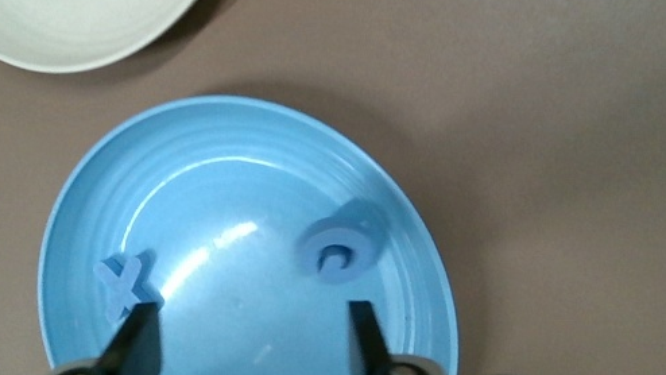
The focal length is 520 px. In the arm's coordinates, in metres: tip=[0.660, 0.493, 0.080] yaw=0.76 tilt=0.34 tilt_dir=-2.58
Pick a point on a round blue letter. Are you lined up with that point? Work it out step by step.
Round blue letter: at (339, 250)
Spot straight below the gripper: (314, 259)
Gap right in the image ≈ 0.010 m
Gap up in the image ≈ 0.005 m
Image right, in the arm's axes = (cos(yaw), sin(yaw)) = (cos(0.76), sin(0.76)) = (0.725, 0.689)
Image up, in the arm's axes = (-sin(yaw), cos(yaw)) = (-0.689, 0.725)
Move = gap right × image right + gap up × image up = 0.010 × (0.725, 0.689) + 0.005 × (-0.689, 0.725) = (0.004, 0.011) m
Target = tip + move = (0.660, 0.493) + (0.004, 0.011) = (0.664, 0.504) m
Distance to move = √(0.004² + 0.011²) = 0.012 m
Lined up (within 0.02 m)? 0.012 < 0.02, so yes
